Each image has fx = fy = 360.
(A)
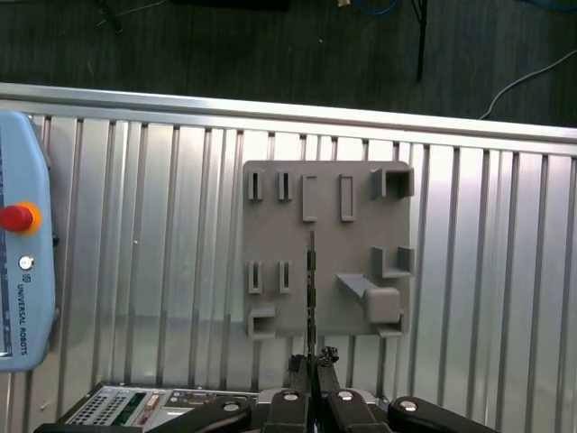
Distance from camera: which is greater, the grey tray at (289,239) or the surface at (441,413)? grey tray at (289,239)
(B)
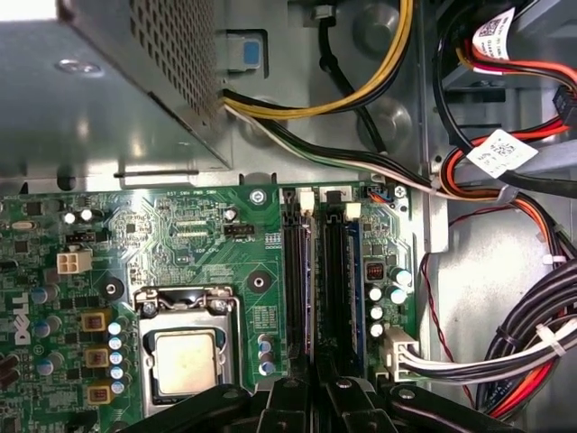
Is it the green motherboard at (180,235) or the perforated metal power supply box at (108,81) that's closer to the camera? perforated metal power supply box
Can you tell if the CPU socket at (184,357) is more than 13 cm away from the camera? yes
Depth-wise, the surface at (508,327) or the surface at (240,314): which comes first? surface at (508,327)
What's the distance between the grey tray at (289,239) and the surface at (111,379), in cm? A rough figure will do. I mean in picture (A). 28
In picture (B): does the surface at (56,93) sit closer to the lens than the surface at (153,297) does yes
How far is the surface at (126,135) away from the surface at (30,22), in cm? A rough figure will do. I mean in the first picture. 115
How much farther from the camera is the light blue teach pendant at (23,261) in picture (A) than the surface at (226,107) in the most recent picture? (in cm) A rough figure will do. 22
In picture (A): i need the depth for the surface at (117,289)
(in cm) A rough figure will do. 44
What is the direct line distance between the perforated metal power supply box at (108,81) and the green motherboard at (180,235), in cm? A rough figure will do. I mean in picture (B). 13
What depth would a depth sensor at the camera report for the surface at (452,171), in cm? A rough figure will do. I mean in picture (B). 16
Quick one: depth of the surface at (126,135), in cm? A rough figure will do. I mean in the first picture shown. 44
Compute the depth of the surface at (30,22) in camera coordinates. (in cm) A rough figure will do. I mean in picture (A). 119
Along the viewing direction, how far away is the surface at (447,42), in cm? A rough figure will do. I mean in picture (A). 126
